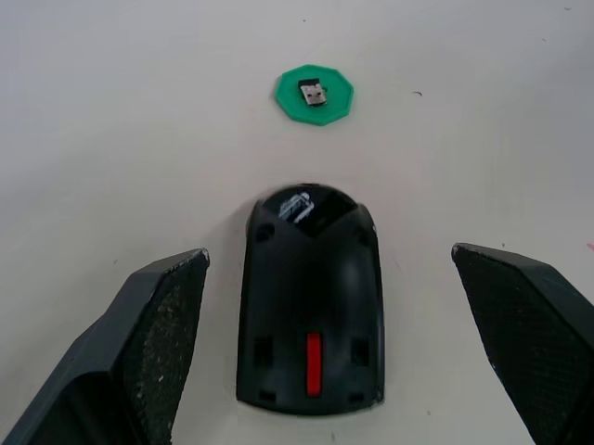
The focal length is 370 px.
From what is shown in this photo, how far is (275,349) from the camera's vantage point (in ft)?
0.451

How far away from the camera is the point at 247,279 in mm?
151

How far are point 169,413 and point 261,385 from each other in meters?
0.067

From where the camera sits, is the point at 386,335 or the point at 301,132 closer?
the point at 386,335

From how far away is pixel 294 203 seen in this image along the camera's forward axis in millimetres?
165

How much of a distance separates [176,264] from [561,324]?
0.250 feet

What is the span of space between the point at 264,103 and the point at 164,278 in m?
0.161

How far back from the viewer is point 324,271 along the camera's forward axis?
148 millimetres

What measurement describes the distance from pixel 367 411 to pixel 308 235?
0.240ft

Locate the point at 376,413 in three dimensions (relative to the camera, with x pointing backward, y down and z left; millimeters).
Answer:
(-140, 74, -30)

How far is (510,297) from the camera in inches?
3.01

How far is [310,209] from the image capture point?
16.3 centimetres

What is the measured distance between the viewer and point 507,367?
0.260 ft

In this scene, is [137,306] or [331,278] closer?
[137,306]

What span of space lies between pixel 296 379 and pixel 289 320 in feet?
0.071

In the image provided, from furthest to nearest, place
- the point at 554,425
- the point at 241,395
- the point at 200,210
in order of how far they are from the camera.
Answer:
1. the point at 200,210
2. the point at 241,395
3. the point at 554,425

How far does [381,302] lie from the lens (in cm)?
14.9

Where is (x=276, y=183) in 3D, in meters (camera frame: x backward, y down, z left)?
(-0.189, -0.020, 0.011)

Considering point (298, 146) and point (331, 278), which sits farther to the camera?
point (298, 146)

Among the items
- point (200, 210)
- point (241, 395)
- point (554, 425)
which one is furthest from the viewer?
point (200, 210)

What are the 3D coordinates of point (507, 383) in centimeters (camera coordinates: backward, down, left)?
(-7.9, 3.5, -4.6)

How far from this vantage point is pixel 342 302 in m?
0.143

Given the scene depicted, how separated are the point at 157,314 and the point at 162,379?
0.042ft
